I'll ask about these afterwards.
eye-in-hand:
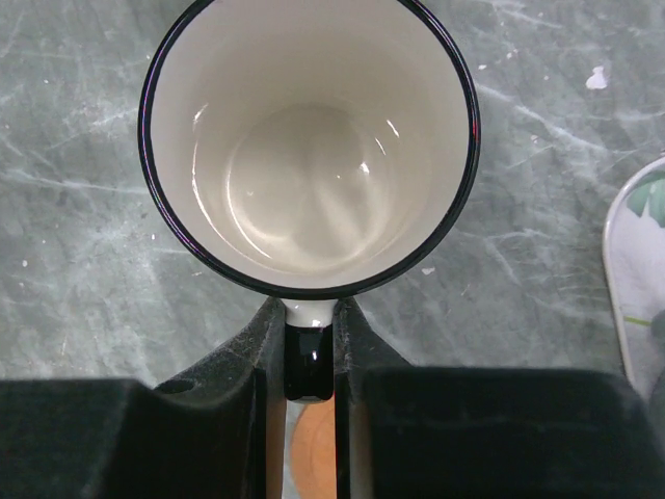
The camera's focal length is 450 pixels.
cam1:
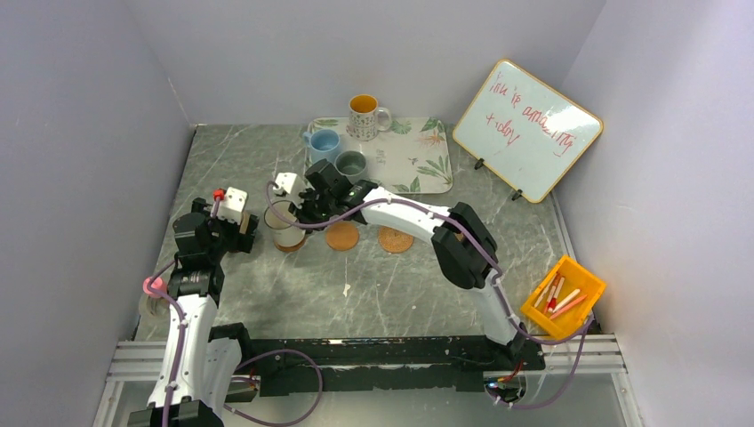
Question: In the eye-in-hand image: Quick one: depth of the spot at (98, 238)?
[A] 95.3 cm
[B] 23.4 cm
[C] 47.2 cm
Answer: B

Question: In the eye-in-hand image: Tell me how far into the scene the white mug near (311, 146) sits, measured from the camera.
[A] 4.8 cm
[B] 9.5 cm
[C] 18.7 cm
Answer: C

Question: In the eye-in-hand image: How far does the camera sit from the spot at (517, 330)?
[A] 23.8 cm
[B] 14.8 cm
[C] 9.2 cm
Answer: A

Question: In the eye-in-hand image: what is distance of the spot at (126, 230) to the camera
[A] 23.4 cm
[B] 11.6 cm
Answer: A

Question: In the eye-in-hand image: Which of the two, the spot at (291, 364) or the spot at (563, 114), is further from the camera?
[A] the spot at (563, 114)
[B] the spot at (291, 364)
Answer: A

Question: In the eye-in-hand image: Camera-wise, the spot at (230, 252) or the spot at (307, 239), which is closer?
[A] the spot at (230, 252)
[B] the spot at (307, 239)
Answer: A

